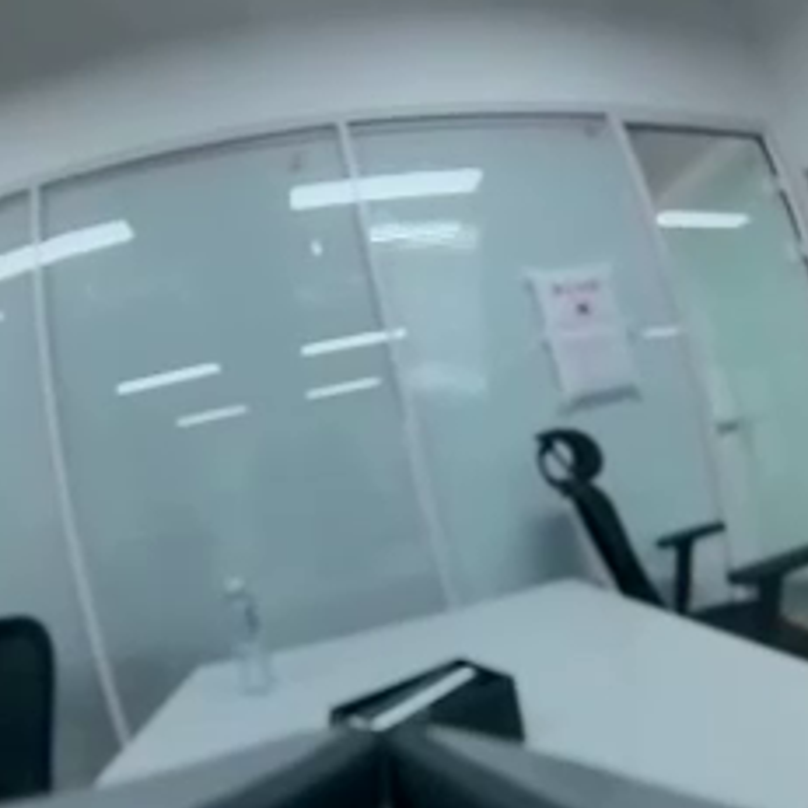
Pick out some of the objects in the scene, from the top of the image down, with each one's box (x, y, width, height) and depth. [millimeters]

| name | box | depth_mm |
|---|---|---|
| white paper sign | [528, 266, 112, 143] | 1718 |
| clear plastic bottle | [224, 577, 49, 119] | 993 |
| black box | [332, 661, 193, 81] | 584 |

